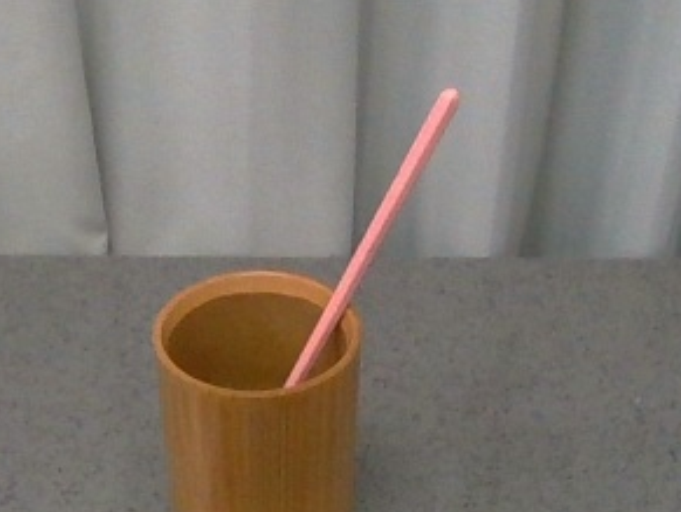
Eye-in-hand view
Estimate the distance from the camera to the spot at (x=574, y=50). Give it in cm. Number only.
=> 64.9
Estimate the distance from the camera to the spot at (x=558, y=19). Give it in cm. Number only.
=> 63.0
Estimate the distance from the camera to the spot at (x=148, y=412). Give it in cm. Number only.
=> 51.1
Estimate the distance from the camera to the spot at (x=17, y=29). Give it in cm. Number only.
=> 54.5
Estimate the distance from the camera to the spot at (x=153, y=489). Give it in cm. Number only.
=> 46.5
